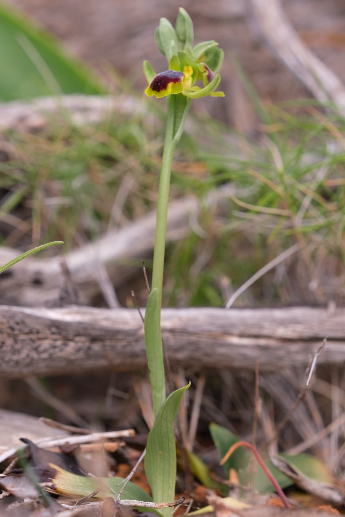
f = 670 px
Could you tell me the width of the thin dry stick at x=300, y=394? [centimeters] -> about 0.2 cm
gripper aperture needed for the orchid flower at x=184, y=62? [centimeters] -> about 2.5 cm
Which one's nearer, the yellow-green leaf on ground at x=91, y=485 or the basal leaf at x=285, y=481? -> the yellow-green leaf on ground
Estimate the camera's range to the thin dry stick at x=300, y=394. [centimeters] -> about 22.6 cm
